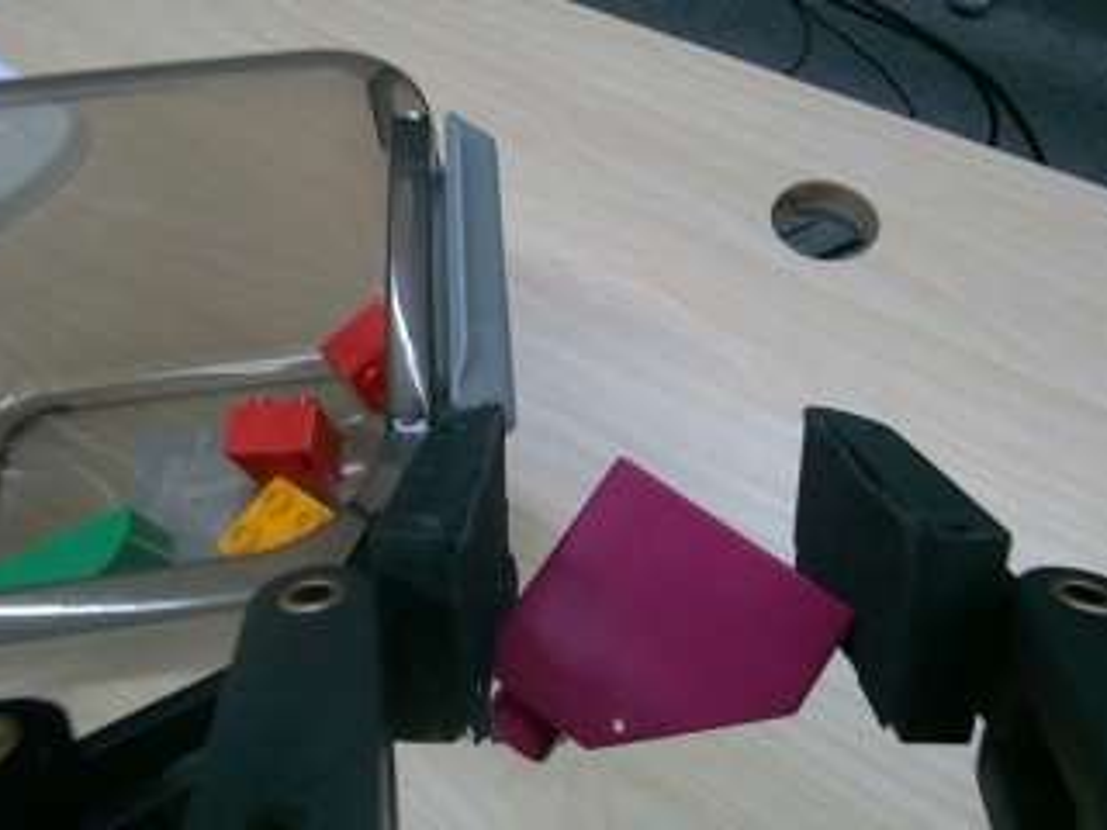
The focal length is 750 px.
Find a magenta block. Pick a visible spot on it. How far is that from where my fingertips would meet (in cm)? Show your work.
Where the fingertips would meet: pixel (649, 458), depth ≈ 11.2 cm
Magenta block: pixel (669, 638), depth ≈ 8.6 cm
Forward = object depth - fingertip depth = 8.6 - 11.2 = -2.6 cm
Right of the fingertips ≈ 0.0 cm
Down from the fingertips ≈ 1.9 cm
Straight-line distance = √(forward² + right² + down²) = √((-2.6)² + 0.0² + 1.9²) = 3.2 cm
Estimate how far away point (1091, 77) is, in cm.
135.0
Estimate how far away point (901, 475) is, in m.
0.082
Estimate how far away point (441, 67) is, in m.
0.417
